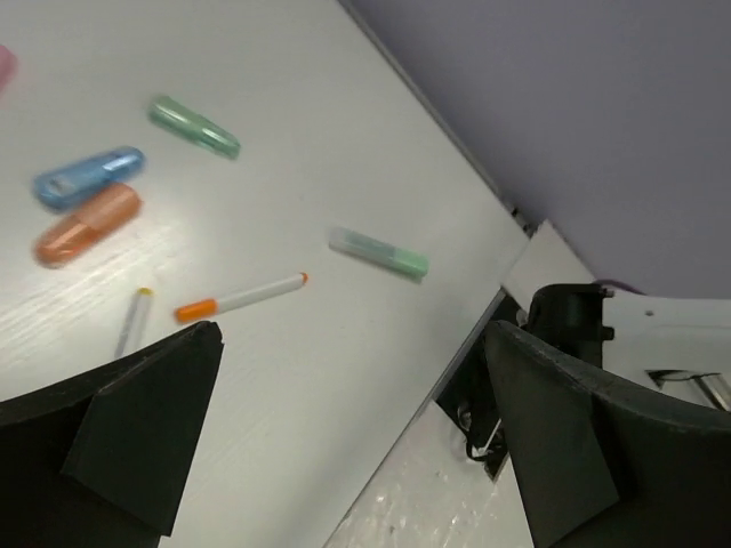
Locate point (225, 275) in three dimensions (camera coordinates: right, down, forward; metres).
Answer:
(-0.124, -0.004, 0.386)

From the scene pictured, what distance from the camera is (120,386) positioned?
9.2 centimetres

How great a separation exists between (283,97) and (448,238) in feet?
0.84

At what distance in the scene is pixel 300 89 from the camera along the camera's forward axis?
1.705 ft

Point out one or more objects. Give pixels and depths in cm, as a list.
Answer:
- orange-tipped pen (241, 298): 38.1 cm

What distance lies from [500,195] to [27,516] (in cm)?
69.8

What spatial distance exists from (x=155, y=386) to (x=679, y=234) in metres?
0.71

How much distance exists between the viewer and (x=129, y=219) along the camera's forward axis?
0.36 metres

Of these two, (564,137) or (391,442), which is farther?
(564,137)

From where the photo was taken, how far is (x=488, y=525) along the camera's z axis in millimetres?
435

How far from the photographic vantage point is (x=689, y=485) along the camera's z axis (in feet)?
0.19

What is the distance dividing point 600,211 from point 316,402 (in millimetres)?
515

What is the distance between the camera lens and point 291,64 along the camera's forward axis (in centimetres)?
52.7

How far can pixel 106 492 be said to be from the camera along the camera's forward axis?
0.09m

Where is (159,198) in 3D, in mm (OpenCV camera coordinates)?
(-179, -71, 380)

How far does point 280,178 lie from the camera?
45.6cm

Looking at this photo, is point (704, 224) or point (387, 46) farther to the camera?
point (387, 46)
